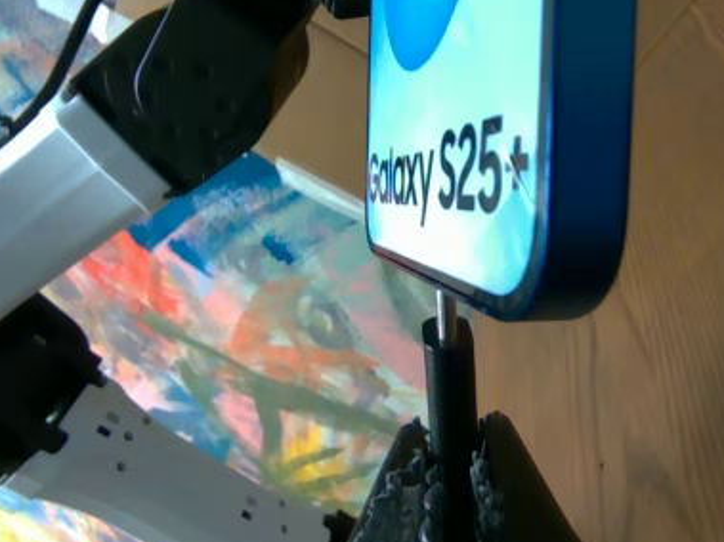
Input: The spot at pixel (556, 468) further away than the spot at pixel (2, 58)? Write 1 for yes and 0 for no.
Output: 0
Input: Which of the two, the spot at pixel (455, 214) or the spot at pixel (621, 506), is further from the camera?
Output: the spot at pixel (621, 506)
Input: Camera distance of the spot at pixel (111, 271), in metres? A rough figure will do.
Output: about 1.09 m
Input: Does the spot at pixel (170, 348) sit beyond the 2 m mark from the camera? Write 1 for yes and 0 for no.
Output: 0
